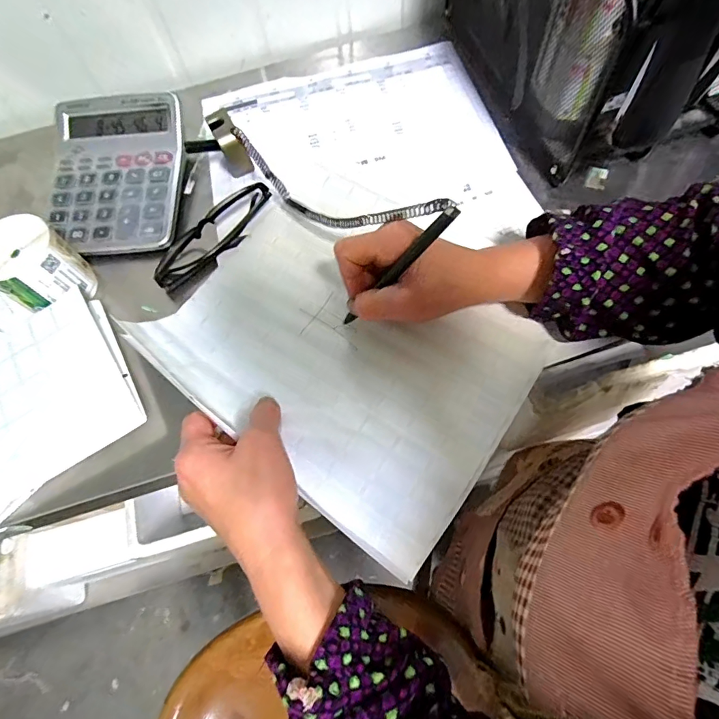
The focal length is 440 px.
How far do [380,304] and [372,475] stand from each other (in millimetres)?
121

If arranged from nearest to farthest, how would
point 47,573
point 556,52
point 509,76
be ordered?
point 556,52, point 509,76, point 47,573

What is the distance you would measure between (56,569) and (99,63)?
3.282ft

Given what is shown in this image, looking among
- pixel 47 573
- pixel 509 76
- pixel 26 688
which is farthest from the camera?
pixel 26 688

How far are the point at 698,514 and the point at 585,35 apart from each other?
0.338m

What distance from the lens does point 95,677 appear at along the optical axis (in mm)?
1076

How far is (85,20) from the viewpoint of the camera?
444 mm

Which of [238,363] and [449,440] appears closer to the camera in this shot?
[449,440]

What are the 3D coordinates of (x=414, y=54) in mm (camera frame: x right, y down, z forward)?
(62, -343, 494)

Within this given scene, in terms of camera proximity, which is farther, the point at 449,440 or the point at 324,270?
the point at 324,270

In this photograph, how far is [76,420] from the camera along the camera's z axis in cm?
34.1

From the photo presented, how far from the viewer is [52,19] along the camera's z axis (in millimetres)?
437

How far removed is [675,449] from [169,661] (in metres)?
1.195

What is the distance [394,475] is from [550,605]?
0.120 meters

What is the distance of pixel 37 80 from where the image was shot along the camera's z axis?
46.9 cm

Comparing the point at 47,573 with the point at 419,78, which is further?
the point at 47,573

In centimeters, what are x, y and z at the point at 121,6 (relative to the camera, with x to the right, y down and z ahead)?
(-23.9, -35.5, 44.2)

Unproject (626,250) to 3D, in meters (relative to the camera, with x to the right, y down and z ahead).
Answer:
(0.187, -0.076, 0.308)

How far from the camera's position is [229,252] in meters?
0.410

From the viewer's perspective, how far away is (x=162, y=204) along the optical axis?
42.1 centimetres

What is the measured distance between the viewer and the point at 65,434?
337 millimetres

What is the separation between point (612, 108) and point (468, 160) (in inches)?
4.86

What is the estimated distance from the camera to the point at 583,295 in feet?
0.995
